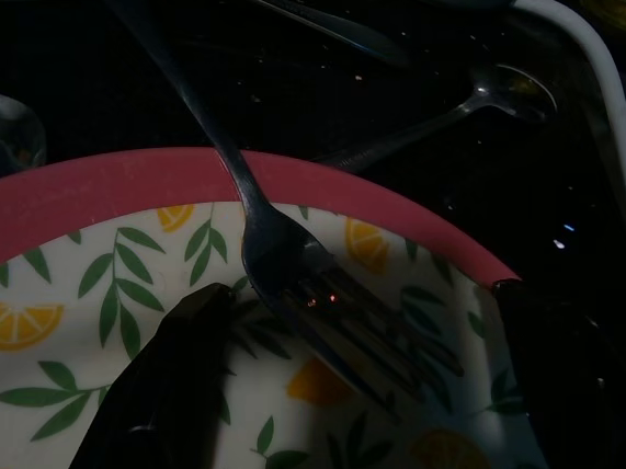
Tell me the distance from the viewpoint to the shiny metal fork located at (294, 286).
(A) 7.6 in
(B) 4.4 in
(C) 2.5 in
B
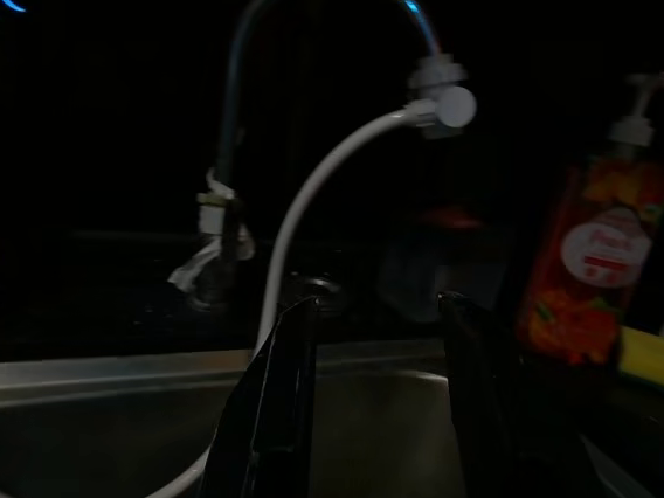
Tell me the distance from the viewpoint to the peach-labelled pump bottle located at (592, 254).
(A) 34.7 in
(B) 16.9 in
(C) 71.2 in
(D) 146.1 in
B
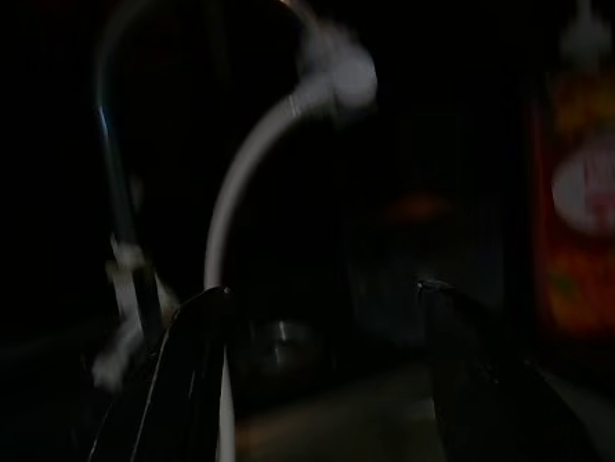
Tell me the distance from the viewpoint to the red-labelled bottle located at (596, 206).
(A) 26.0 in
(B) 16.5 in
B
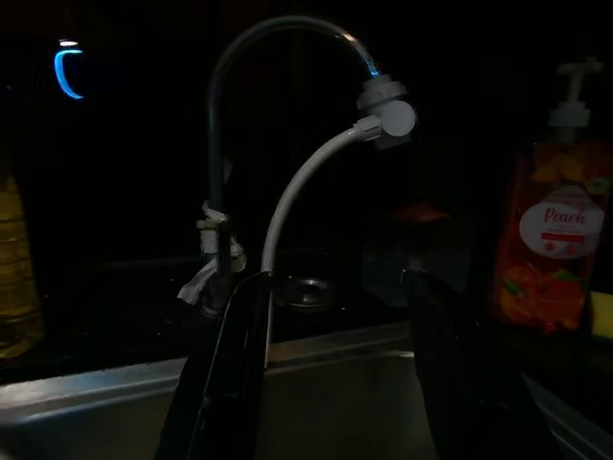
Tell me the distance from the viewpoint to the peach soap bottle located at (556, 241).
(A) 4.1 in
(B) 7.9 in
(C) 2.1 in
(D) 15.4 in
D
